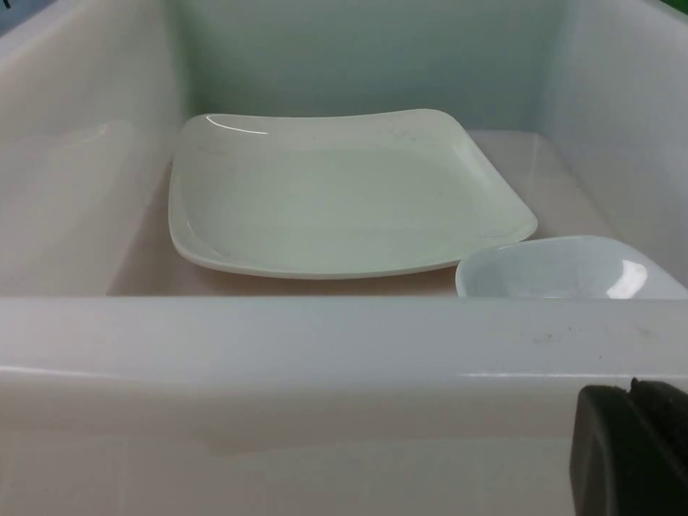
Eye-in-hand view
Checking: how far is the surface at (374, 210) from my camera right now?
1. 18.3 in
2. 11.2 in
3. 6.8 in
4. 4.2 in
1

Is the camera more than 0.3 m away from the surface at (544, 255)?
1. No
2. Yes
2

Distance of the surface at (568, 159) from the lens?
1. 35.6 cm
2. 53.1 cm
2

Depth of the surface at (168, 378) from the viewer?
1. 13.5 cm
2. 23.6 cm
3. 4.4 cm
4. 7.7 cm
1

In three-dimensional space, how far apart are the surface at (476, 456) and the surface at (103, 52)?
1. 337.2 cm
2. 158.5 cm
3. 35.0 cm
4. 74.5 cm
3

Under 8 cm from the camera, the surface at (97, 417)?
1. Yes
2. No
2

